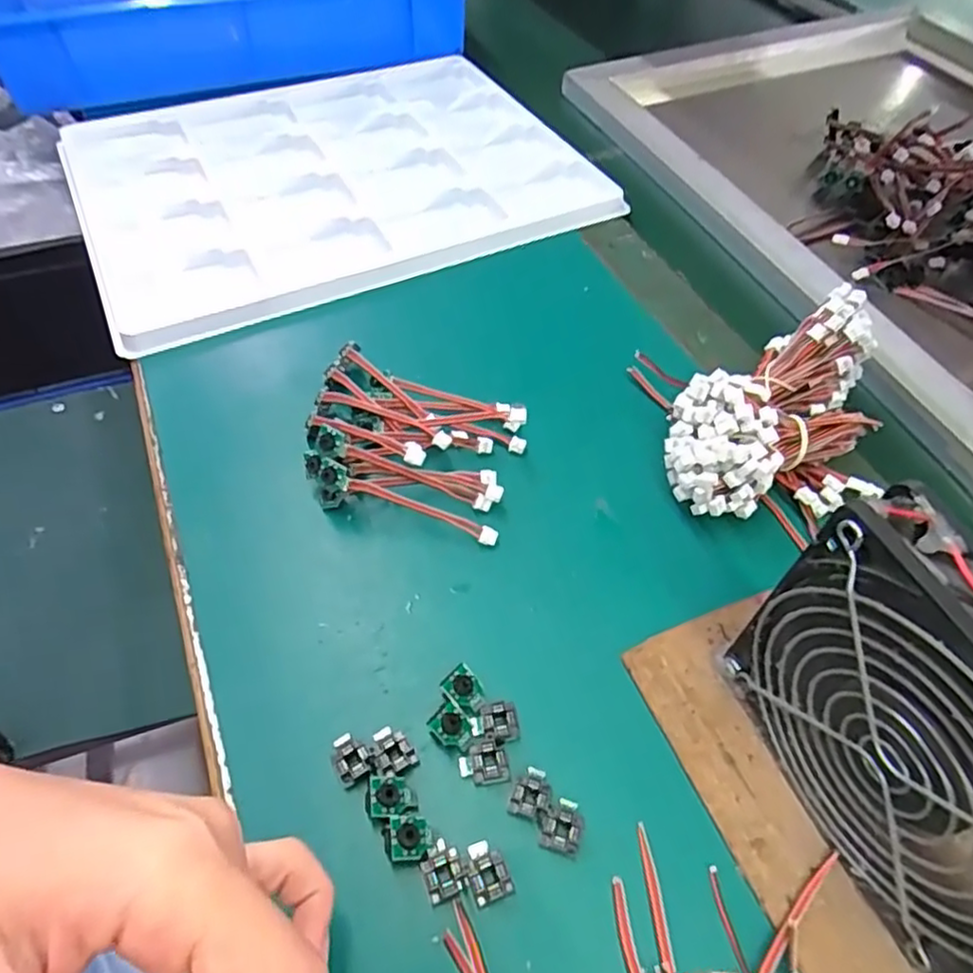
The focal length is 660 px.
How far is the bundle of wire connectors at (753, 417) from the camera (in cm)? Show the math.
Opposite edges: (627, 372), (865, 294)
Real size ≈ 12.9 cm
Apparent size = √((865 - 627)² + (372 - 294)²) = 250 px
Depth = focal length · real size / apparent size = 660 · 12.9 / 250 = 34.1 cm
